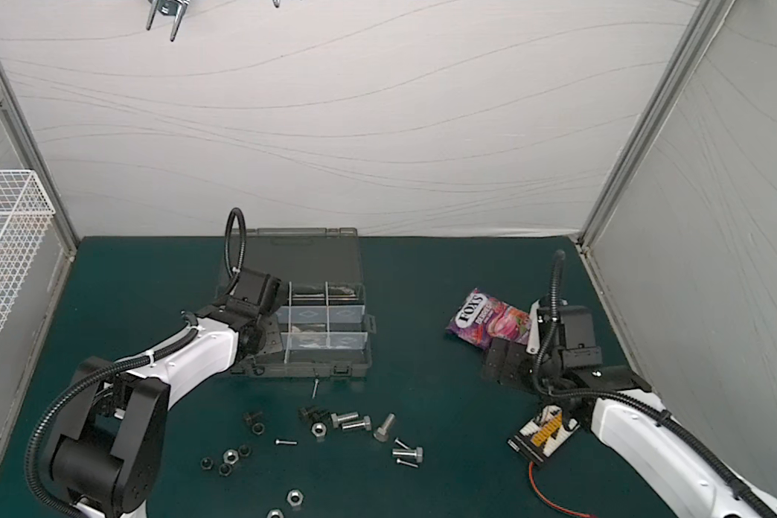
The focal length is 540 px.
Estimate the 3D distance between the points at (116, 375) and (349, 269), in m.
0.70
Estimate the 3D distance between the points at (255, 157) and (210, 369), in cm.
58.8
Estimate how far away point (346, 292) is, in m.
1.14
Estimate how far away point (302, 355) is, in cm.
105.2
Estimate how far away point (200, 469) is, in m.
0.89
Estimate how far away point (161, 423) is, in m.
0.51
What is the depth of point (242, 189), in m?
1.17
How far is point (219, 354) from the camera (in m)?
0.65
